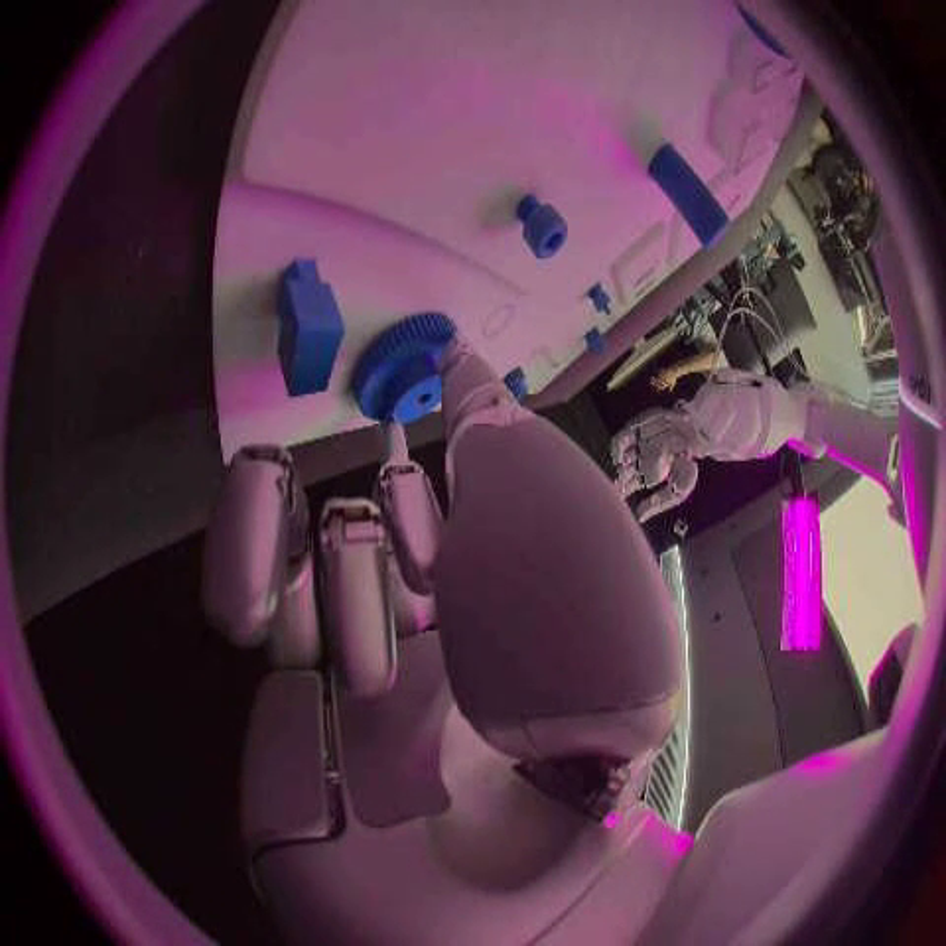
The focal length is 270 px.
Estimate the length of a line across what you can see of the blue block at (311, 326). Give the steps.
True size ≈ 3.1 cm
Endpoints: (311, 261), (311, 391)
Apparent size = 391 - 261 = 130 px
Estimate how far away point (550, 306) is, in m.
0.17
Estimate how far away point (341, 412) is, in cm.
13.7
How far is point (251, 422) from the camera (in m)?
0.09
